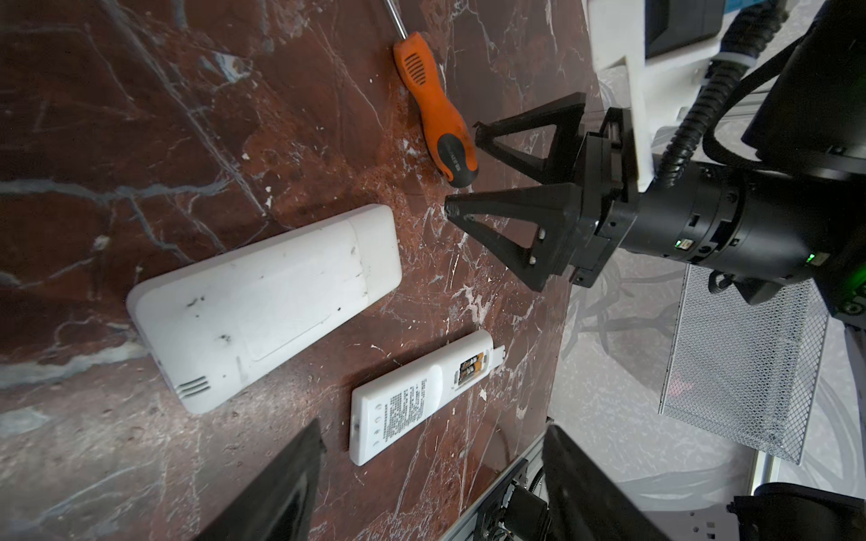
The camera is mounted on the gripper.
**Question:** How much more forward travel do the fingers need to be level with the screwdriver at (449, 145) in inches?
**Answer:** 6.7

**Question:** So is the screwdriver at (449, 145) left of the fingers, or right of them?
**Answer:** right

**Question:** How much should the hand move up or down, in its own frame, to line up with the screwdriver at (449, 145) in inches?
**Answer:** 2.5 up

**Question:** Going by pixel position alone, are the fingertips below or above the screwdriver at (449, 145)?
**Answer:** below

